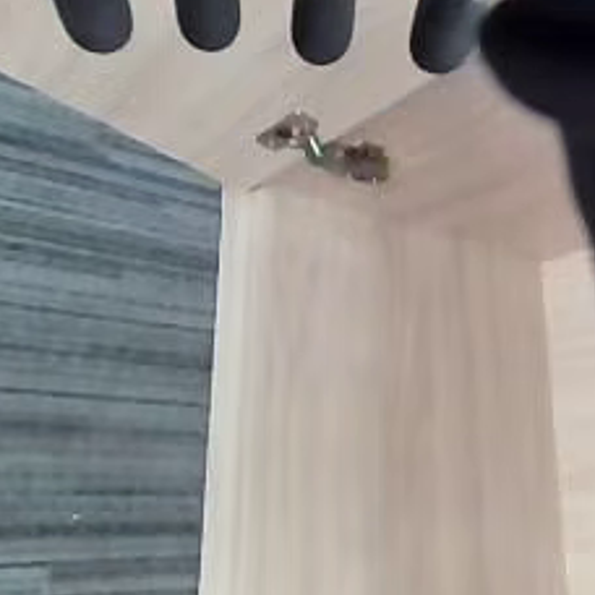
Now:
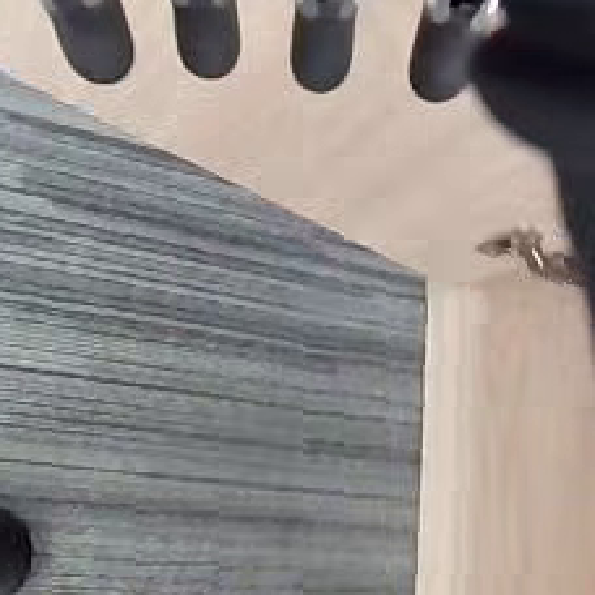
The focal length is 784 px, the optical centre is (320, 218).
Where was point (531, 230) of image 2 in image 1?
[305, 116]
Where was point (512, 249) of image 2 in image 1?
[292, 139]
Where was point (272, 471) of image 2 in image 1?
[44, 377]
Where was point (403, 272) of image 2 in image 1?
[197, 180]
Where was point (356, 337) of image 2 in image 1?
[142, 242]
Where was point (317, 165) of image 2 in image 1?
hidden
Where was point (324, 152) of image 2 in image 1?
hidden
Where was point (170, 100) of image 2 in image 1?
out of view
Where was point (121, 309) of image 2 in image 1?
out of view
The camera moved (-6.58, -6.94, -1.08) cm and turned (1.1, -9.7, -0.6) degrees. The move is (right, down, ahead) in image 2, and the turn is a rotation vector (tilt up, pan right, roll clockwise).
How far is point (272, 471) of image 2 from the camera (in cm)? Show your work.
In image 1: (44, 377)
Lens distortion: small
Corrected for the turn = (44, 377) rotated by (-1.1, 9.7, 0.6) degrees = (184, 383)
Shift in x = 184 - 272 = -88 px
Pixels from centre = 184 - 320 = -136 px
Depth = (focal length · move right - pixels from centre · move ahead) / shift = (784 · (-6.58) - (-136) · (-1.08)) / (-88) = (-5158.72 - 146.88) / (-88) = -5305.6 / (-88) = 60.3 cm
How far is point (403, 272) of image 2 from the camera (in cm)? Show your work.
In image 1: (197, 180)
Lens distortion: small
Corrected for the turn = (197, 180) rotated by (-1.1, 9.7, 0.6) degrees = (331, 195)
Shift in y = 195 - 272 = -77 px
Pixels from centre = 195 - 218 = -23 px
Depth = (focal length · move down - pixels from centre · move ahead) / shift = (784 · (-6.94) - (-23) · (-1.08)) / (-77) = (-5440.96 - 24.84) / (-77) = -5465.8 / (-77) = 71.0 cm
